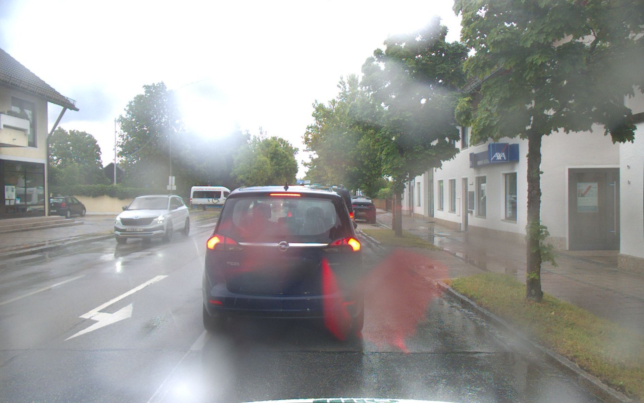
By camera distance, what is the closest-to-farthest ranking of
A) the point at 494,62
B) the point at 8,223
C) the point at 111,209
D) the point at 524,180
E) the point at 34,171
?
the point at 494,62 → the point at 524,180 → the point at 8,223 → the point at 34,171 → the point at 111,209

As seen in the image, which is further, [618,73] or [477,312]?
[477,312]

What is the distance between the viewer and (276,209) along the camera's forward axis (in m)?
5.47

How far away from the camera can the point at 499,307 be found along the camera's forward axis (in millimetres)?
7094

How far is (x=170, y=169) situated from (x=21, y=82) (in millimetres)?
24035

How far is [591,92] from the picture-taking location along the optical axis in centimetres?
657

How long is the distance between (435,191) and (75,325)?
89.9 ft

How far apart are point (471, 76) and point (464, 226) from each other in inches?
749

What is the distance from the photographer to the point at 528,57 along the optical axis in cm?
682

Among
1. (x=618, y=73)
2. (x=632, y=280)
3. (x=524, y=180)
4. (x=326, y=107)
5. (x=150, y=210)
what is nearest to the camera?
(x=618, y=73)

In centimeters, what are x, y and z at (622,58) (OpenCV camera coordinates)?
(360, -162, 661)

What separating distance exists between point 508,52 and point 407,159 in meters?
13.3

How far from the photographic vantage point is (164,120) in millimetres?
47648

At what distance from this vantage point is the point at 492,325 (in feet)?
22.0

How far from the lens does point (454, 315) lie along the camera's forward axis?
722 cm

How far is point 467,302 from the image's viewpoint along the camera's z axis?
8.05 metres

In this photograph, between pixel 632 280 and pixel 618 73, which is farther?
pixel 632 280

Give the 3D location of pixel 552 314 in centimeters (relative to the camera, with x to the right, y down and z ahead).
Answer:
(276, 136, 663)

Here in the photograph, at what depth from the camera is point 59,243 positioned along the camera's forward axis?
57.3 feet

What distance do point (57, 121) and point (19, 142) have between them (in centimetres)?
499

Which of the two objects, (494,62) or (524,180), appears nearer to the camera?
(494,62)

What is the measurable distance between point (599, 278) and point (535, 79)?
16.2 feet

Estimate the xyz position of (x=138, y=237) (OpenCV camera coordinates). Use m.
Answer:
(-6.60, 1.29, 18.88)
